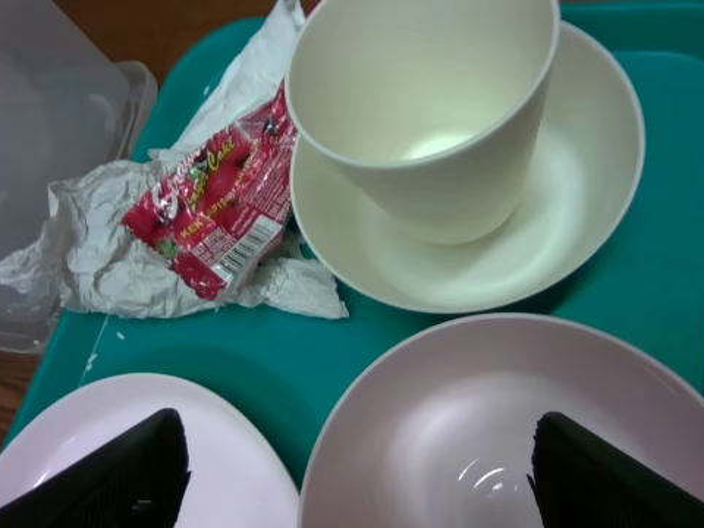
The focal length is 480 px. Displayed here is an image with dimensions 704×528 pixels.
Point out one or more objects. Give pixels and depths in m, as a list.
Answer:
- bowl (561, 206): 0.185 m

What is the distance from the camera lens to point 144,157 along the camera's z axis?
0.266 m

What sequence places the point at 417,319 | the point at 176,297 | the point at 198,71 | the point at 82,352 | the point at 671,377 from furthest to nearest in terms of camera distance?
the point at 198,71 → the point at 82,352 → the point at 176,297 → the point at 417,319 → the point at 671,377

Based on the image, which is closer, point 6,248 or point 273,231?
point 273,231

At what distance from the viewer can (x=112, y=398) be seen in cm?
21.4

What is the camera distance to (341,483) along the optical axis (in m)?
0.147

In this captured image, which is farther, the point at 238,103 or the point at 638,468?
the point at 238,103

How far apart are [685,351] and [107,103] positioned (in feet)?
1.034

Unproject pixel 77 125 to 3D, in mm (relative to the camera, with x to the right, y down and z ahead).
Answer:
(-153, -77, 264)

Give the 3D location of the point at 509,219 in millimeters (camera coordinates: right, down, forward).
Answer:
(64, -18, 192)

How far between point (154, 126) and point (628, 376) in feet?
0.852

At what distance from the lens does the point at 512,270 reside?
18.6 cm

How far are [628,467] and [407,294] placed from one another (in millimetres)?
122

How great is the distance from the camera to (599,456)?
72 millimetres

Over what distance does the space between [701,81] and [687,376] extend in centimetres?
11.8

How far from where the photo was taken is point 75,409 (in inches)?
8.56

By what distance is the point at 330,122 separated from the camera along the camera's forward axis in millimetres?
155

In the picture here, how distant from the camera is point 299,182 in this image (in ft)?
0.582
